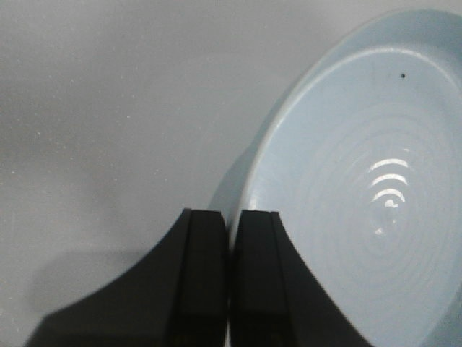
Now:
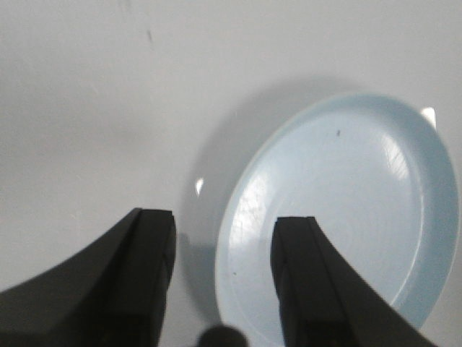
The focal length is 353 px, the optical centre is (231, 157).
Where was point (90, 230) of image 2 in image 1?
[26, 166]
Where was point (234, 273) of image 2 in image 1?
hidden
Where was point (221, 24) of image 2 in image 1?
out of view
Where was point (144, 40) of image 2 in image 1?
out of view
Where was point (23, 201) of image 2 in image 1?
out of view
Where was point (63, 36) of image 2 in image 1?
out of view
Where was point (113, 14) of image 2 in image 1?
out of view
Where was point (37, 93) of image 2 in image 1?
out of view
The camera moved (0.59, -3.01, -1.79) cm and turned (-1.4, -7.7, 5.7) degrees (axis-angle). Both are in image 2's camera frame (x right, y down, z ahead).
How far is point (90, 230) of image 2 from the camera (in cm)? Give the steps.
Same point in image 1: (26, 166)
Lens distortion: small
Without the rotation = (26, 166) rotated by (1.4, 7.7, -5.7) degrees = (87, 174)
Shift in y = 174 - 230 = -56 px
Pixels from centre = 174 - 157 = 17 px
Depth = (focal length * move down - pixels from centre * move ahead) / shift = (353 * (-3.01) - 17 * (-1.79)) / (-56) = (-1062.53 - (-30.43)) / (-56) = -1032.1 / (-56) = 18.4 cm
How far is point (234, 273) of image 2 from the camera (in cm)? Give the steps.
Same point in image 1: hidden, so can't triangulate
Estimated depth ≈ 21.8 cm
